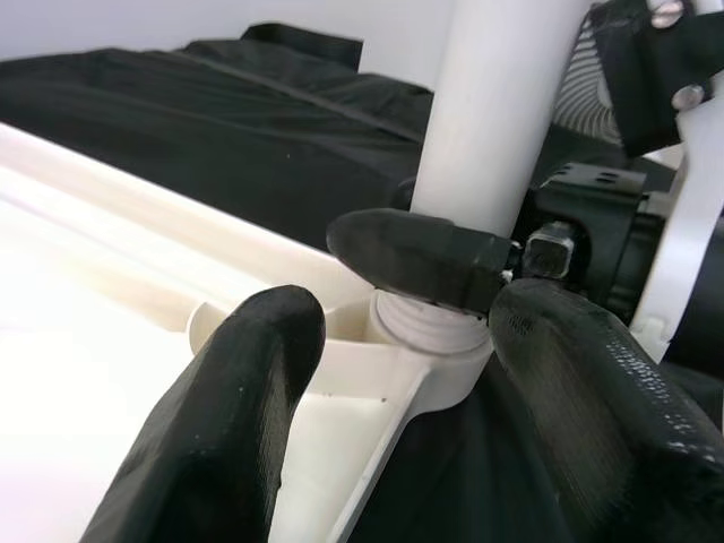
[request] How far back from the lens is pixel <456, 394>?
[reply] Pixel <456, 394> sits about 18.3 centimeters away.
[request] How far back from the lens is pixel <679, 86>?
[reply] Pixel <679, 86> sits about 10.5 centimeters away.
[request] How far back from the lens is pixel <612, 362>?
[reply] Pixel <612, 362> sits about 6.4 centimeters away.
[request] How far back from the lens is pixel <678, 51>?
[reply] Pixel <678, 51> sits about 10.3 centimeters away.
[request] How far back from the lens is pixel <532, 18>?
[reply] Pixel <532, 18> sits about 11.7 centimeters away.
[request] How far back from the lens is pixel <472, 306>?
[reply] Pixel <472, 306> sits about 13.8 centimeters away.
